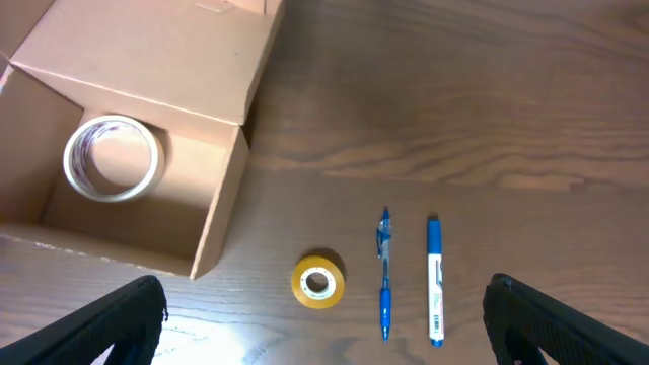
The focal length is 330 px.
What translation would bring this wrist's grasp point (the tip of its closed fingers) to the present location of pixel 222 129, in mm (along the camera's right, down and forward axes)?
(-91, -82, 208)

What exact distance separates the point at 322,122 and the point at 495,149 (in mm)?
222

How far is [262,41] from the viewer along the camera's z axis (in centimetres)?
31.4

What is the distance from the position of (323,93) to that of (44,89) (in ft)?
0.90

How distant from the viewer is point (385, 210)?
1.267 ft

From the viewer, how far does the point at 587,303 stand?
404 mm

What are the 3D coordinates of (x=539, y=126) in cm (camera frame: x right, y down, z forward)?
(28.6, -7.1, 42.8)

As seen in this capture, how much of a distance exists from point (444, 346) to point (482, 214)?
6.35 inches

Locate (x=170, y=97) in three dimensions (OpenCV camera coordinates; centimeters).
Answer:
(-12.8, -7.0, 27.8)

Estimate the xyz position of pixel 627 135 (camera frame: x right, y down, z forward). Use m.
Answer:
(0.414, -0.061, 0.442)

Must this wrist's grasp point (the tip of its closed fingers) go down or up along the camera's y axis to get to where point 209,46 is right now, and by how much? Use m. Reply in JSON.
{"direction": "up", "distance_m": 0.159}

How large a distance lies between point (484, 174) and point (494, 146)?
0.133 ft

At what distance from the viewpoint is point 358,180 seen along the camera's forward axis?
38.9 cm

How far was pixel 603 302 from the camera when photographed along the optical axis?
1.334 feet

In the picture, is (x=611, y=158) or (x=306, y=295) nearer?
(x=306, y=295)

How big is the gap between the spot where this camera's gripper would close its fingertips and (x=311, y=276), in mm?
277

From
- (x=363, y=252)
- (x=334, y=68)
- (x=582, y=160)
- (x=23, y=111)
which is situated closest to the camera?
(x=23, y=111)

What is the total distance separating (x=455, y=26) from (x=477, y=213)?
0.806ft

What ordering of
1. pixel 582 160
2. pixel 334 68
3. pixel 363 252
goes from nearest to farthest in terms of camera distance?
pixel 363 252 < pixel 334 68 < pixel 582 160

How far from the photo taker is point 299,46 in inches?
15.81

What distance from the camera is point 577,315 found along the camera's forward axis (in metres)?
0.07

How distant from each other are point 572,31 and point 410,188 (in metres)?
0.33

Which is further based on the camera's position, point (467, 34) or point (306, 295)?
point (467, 34)

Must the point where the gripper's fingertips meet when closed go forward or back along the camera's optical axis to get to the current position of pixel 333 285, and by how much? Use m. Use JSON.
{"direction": "forward", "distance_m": 0.259}

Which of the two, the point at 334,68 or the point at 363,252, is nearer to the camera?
the point at 363,252

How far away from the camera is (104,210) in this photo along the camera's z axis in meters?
0.35

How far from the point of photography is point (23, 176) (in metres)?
0.29
